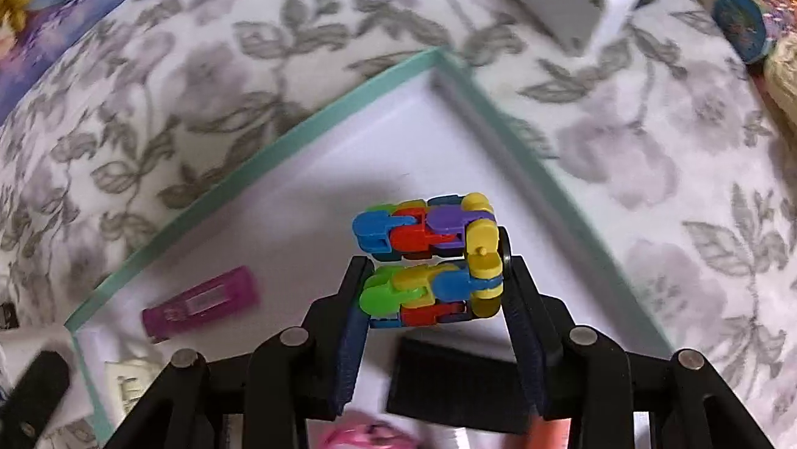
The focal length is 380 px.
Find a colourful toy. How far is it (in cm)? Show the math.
Location: (450, 226)
Edges: (422, 200), (435, 323)
Apparent size = sqrt((435 - 422)**2 + (323 - 200)**2) = 124 px
Actual size ~ 3.5 cm
Distance = focal length * actual size / apparent size = 380 * 3.5 / 124 = 10.7 cm
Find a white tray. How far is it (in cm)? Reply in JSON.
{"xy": [416, 132], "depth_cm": 18.0}
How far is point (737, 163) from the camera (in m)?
0.165
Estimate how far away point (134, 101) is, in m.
0.204
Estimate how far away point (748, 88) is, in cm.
17.9
